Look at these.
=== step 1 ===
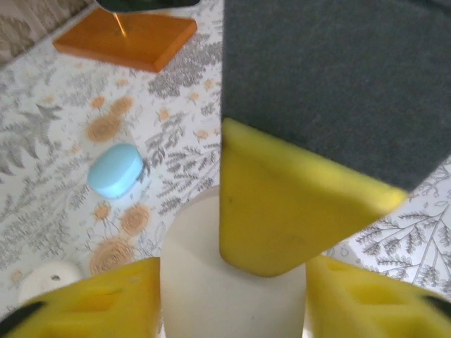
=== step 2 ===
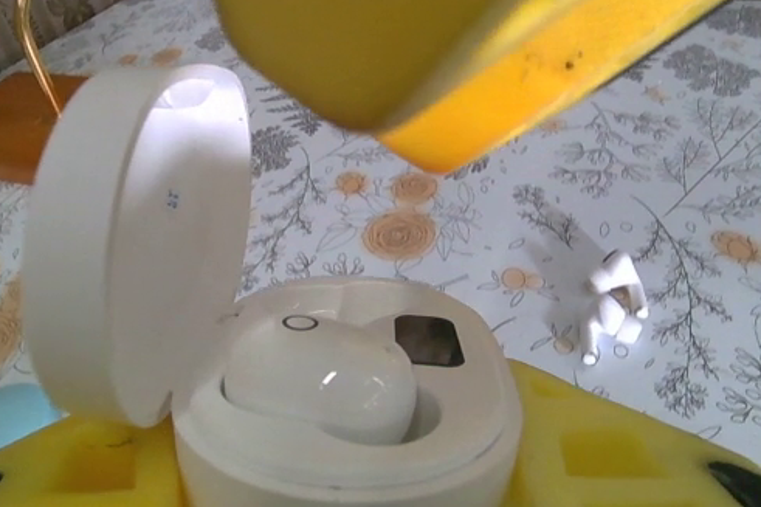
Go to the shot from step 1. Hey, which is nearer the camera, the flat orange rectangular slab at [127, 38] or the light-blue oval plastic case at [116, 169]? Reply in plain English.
That would be the light-blue oval plastic case.
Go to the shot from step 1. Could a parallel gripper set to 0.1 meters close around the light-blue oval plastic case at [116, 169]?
yes
